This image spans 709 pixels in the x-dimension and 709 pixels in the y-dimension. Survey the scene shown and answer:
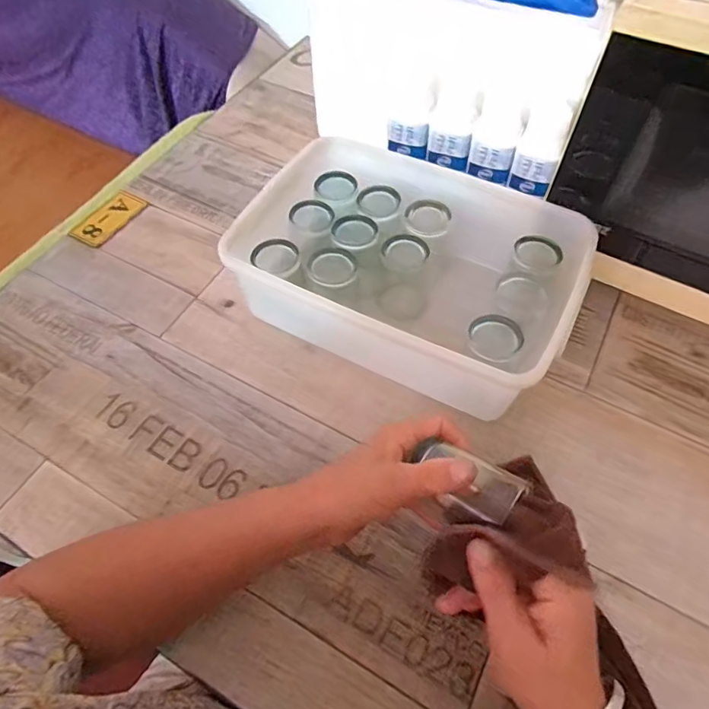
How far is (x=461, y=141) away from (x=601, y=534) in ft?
1.356

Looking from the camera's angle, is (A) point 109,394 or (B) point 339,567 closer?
(B) point 339,567

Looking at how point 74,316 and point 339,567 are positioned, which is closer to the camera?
point 339,567

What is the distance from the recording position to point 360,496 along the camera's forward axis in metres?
0.322

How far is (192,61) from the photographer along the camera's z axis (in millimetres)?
860

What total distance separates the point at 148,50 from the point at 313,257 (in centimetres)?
63.4

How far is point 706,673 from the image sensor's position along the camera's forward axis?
0.364 metres

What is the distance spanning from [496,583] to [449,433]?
0.344ft

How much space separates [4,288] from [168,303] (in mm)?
182

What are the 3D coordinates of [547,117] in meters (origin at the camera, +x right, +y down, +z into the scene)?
(0.192, -0.236, 0.506)

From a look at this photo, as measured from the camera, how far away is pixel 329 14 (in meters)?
0.537

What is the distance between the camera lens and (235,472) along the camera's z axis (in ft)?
1.454

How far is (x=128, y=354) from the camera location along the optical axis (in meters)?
0.504

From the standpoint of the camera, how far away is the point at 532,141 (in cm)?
52.2

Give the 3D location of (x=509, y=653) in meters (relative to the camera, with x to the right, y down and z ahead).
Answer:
(0.087, 0.167, 0.284)

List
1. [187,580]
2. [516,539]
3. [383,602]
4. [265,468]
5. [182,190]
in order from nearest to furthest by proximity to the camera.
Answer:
[516,539]
[187,580]
[383,602]
[265,468]
[182,190]

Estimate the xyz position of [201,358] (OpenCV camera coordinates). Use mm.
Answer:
(-153, 4, 506)

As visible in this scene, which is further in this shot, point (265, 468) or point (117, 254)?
point (117, 254)

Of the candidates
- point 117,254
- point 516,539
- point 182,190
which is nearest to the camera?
point 516,539

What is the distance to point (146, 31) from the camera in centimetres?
83.8

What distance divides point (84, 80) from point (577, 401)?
3.606 ft

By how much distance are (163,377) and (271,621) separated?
24.0 centimetres

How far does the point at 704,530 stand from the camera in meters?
0.424
